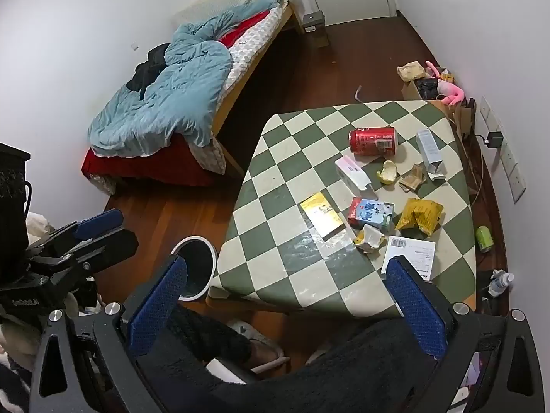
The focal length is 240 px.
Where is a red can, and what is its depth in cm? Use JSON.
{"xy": [372, 140], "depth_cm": 51.0}
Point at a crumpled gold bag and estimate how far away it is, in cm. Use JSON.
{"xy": [420, 216], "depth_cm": 38.6}
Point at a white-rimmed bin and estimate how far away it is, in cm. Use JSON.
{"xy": [196, 266], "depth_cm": 92.3}
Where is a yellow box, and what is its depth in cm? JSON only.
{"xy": [323, 215], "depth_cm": 50.8}
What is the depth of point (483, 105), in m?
0.68
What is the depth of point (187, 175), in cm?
124.4
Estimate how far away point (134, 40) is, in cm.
189.7
